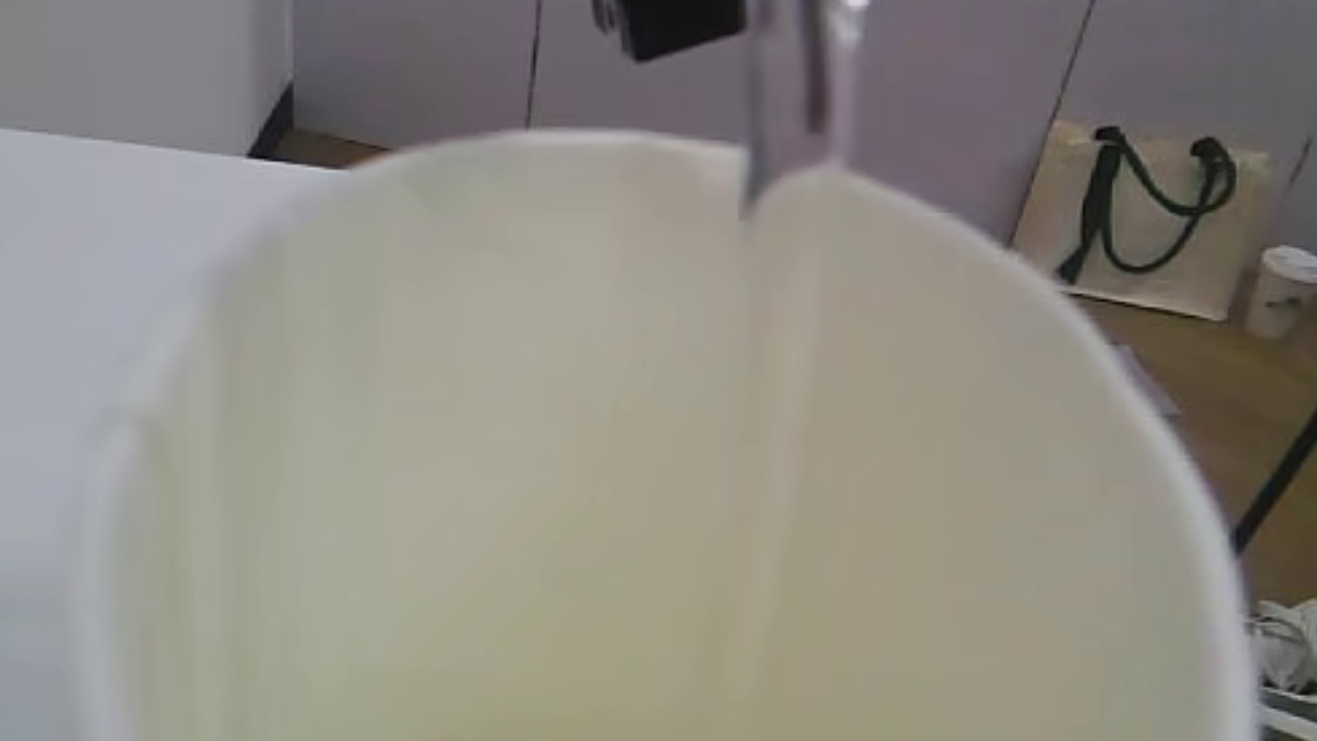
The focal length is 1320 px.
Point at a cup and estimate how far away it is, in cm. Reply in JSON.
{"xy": [1294, 273], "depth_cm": 211.2}
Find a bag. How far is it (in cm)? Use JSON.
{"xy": [1143, 222], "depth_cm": 215.8}
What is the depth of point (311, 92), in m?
2.21
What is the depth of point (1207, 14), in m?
2.03
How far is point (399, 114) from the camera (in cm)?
222.0
